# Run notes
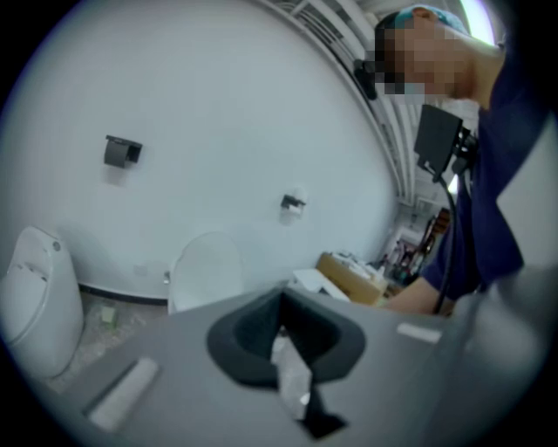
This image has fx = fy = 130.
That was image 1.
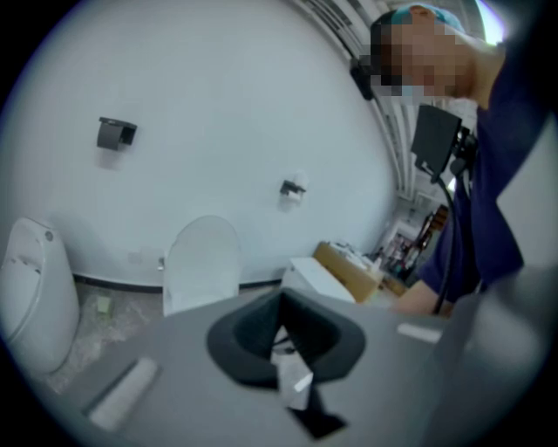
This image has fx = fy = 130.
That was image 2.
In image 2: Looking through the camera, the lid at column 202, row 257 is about 51.8 cm away.
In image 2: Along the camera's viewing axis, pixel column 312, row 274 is 108.6 cm out.
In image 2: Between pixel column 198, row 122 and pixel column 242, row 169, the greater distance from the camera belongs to pixel column 242, row 169.
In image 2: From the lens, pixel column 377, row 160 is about 166.6 cm away.
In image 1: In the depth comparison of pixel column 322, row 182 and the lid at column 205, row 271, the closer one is the lid at column 205, row 271.
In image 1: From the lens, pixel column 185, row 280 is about 47.7 cm away.
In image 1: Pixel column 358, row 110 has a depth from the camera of 112.1 cm.
